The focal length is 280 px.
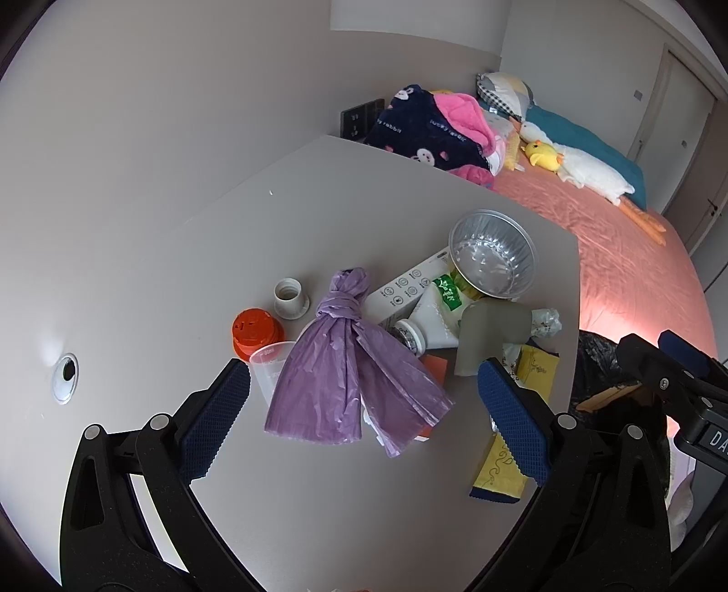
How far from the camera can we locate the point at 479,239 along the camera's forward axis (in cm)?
23.7

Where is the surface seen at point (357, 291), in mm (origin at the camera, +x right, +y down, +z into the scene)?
(-6, 1, 218)

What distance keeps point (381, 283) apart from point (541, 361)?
0.563 ft

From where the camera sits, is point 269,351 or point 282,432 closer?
point 282,432

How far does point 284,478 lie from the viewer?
0.546ft

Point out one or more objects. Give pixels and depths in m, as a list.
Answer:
- knotted purple bag [350, 378]: 0.175 m

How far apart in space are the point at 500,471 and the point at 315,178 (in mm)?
416

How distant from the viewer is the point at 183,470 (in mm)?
52

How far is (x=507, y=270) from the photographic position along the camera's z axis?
24.2 centimetres

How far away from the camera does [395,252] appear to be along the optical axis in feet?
1.00

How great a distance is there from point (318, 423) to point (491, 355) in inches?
4.99

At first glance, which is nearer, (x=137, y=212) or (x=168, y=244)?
(x=137, y=212)

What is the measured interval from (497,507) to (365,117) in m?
0.70

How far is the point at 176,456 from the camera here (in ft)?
0.18

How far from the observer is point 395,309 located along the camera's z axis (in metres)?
0.23

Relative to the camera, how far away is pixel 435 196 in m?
0.38

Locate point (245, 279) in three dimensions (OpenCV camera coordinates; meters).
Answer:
(-0.124, -0.011, 0.270)

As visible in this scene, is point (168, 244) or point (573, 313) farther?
point (168, 244)
